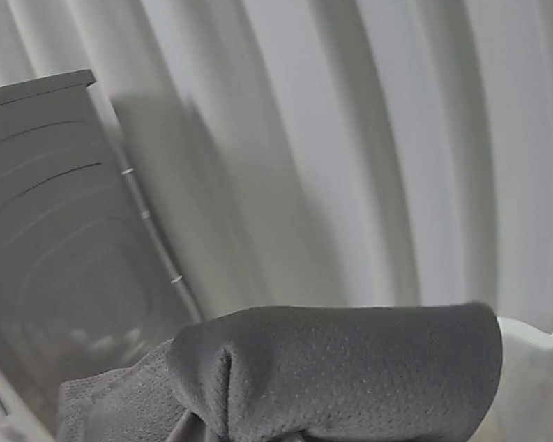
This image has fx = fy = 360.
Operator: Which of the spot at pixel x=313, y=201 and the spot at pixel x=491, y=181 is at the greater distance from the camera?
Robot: the spot at pixel x=313, y=201
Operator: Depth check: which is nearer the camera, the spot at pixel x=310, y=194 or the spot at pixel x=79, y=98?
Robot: the spot at pixel x=79, y=98
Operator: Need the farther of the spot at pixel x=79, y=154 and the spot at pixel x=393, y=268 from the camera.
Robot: the spot at pixel x=393, y=268
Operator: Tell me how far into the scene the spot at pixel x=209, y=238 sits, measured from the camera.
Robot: about 88.7 centimeters
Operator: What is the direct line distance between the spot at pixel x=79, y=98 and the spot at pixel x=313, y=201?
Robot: about 52.6 centimeters
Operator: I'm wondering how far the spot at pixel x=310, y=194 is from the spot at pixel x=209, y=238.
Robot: about 27.5 centimeters
